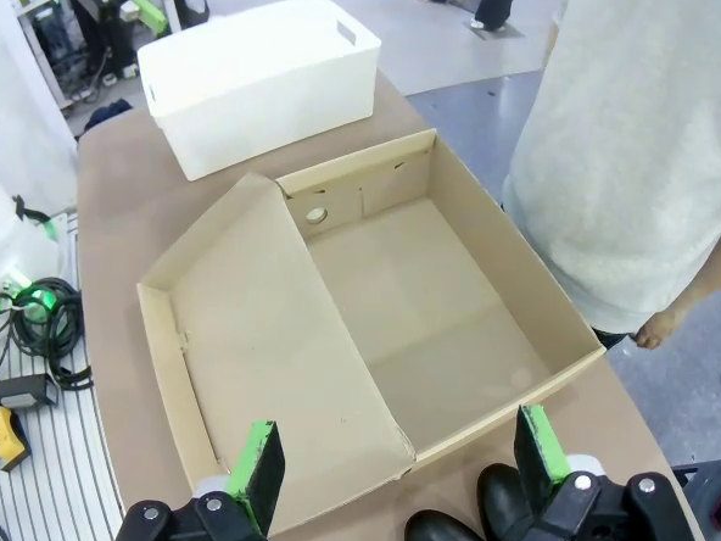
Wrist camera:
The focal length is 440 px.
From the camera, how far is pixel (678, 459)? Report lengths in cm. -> 117.1 cm
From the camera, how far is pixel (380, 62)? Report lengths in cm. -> 250.8 cm
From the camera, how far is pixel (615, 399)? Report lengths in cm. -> 45.9 cm
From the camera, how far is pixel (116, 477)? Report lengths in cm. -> 42.0 cm
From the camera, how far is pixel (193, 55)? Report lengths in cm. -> 68.2 cm
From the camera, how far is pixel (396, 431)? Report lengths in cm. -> 33.8 cm
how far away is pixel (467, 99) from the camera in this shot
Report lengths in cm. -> 232.3 cm
